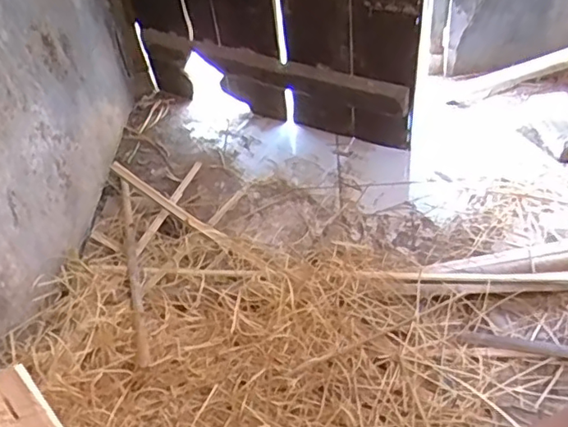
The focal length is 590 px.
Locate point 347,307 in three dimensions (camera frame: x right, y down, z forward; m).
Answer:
(0.117, 0.173, 1.083)

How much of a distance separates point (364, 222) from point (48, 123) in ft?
2.36

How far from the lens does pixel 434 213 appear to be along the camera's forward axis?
4.376 ft

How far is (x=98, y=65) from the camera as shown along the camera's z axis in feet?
5.02

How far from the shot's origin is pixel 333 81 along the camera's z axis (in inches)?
59.07

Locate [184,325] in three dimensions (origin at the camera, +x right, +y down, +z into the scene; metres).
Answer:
(-0.178, 0.200, 1.052)

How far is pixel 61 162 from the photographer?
51.24 inches

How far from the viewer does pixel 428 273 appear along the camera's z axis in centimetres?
115.6

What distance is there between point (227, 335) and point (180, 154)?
654 millimetres

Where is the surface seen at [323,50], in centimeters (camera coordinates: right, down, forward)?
(9.7, -39.6, 143.3)

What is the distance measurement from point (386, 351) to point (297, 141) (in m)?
0.71

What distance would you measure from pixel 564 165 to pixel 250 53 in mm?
834

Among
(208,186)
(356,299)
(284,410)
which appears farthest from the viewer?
(208,186)

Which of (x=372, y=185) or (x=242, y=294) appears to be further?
(x=372, y=185)

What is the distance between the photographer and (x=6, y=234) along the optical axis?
1.06 meters

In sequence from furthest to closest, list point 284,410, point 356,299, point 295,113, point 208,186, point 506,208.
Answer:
point 295,113
point 208,186
point 506,208
point 356,299
point 284,410

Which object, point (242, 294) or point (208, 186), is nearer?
point (242, 294)

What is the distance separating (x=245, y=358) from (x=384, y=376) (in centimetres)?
24.2

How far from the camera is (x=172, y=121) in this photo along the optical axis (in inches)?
65.84

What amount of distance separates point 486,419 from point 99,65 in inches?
48.23

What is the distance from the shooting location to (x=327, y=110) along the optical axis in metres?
1.60

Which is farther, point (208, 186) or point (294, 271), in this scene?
point (208, 186)

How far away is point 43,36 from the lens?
124.4 cm
